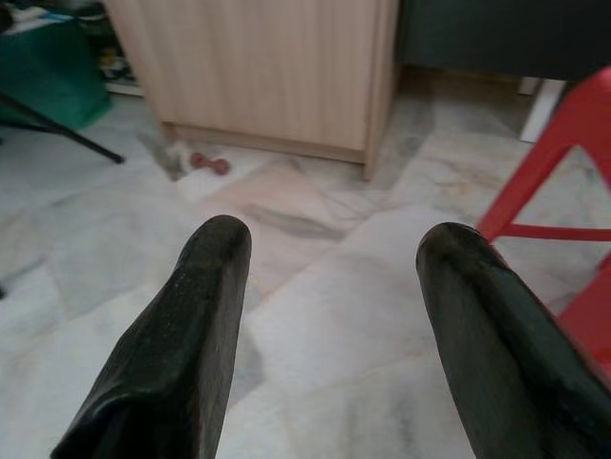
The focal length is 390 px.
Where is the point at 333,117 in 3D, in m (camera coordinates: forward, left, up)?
(0.846, -0.054, 0.246)

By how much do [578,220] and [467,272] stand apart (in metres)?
0.96

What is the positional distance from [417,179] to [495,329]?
0.93 metres

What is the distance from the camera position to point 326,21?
0.70m

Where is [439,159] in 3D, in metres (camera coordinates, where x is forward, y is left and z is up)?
(1.000, -0.340, 0.182)

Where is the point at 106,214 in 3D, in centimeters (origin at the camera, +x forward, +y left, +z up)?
(92.6, 48.8, 3.5)

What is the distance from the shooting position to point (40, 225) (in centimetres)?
91.4

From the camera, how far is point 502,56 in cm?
81.5

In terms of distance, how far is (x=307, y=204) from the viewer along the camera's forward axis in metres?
0.92

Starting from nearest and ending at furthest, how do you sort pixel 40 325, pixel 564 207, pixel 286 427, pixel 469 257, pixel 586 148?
1. pixel 469 257
2. pixel 586 148
3. pixel 286 427
4. pixel 40 325
5. pixel 564 207

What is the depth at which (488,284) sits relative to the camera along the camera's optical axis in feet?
0.23

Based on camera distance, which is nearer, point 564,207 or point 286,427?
point 286,427

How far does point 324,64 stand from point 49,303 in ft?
2.42

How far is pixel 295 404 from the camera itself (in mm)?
625

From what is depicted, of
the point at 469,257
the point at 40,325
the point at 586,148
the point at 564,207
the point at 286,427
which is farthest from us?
the point at 564,207

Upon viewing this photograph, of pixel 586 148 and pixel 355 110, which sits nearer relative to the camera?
pixel 586 148

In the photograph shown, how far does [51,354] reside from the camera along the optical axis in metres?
0.72

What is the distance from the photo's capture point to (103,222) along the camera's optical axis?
0.91 metres

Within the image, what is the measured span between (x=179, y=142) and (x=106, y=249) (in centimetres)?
39.0

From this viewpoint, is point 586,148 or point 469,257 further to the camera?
point 586,148

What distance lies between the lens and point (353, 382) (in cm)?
64.4

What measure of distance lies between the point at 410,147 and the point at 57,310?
910mm
